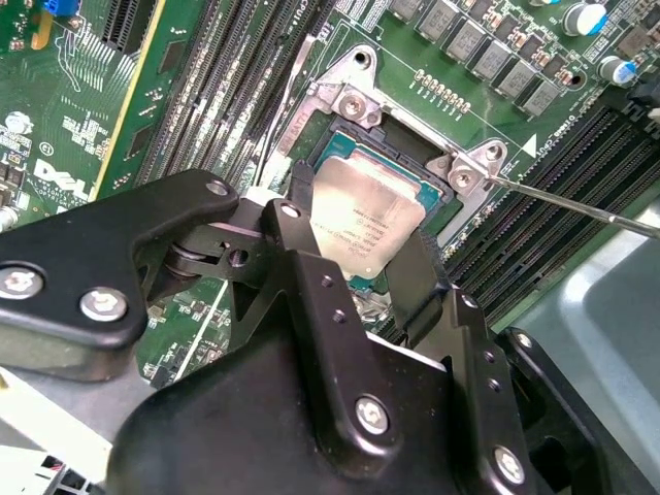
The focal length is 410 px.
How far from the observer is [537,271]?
167mm

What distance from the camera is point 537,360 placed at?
0.352 ft

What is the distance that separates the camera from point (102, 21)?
0.420 feet

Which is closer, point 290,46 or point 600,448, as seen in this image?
point 600,448

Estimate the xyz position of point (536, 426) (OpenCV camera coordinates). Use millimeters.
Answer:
(50, 43, 97)

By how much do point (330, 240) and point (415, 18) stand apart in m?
0.078

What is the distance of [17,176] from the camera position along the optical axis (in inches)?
6.17

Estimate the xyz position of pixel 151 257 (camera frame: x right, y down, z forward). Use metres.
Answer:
(-0.036, 0.002, 0.082)

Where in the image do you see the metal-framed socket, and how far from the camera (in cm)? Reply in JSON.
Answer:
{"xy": [356, 102], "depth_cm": 13.1}

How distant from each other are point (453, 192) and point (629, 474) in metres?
0.096

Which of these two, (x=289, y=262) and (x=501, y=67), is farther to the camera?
(x=501, y=67)

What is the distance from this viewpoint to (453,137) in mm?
141

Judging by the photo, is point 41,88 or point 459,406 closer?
point 459,406

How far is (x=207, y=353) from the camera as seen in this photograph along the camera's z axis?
202 millimetres

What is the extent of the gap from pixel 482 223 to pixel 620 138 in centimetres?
5.2

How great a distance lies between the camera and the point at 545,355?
112 millimetres

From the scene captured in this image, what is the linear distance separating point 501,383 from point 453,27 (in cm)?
10.0

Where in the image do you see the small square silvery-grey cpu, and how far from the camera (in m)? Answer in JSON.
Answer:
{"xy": [371, 212], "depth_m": 0.149}

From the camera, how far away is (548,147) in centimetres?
14.2
